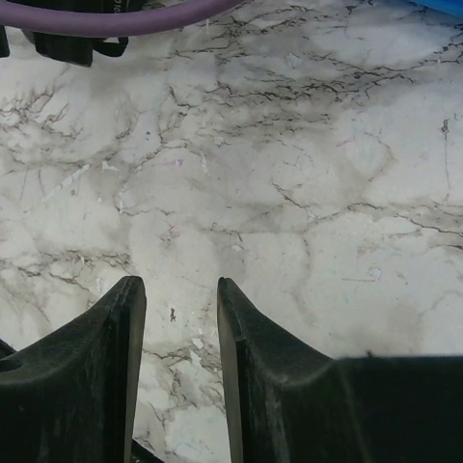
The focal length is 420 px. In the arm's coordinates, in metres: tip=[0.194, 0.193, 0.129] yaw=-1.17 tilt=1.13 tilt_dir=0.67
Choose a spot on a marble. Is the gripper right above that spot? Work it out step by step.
Marble: pixel (332, 149)
Where the gripper would land: (285, 297)
Gap right in the image ≈ 0.035 m
Gap up in the image ≈ 0.084 m
Image right, in the arm's axes = (cos(yaw), sin(yaw)) = (cos(-1.17), sin(-1.17)) = (0.390, -0.921)
Image up, in the arm's axes = (-sin(yaw), cos(yaw)) = (0.921, 0.390)
Move = gap right * image right + gap up * image up = 0.035 * (0.390, -0.921) + 0.084 * (0.921, 0.390) = (0.091, 0.001) m
New position = tip + move = (0.194, 0.193) + (0.091, 0.001) = (0.285, 0.194) m
Length of the move = sqrt(0.091^2 + 0.001^2) = 0.091 m
Lined up (within 0.02 m)? 0.091 >= 0.02, so no
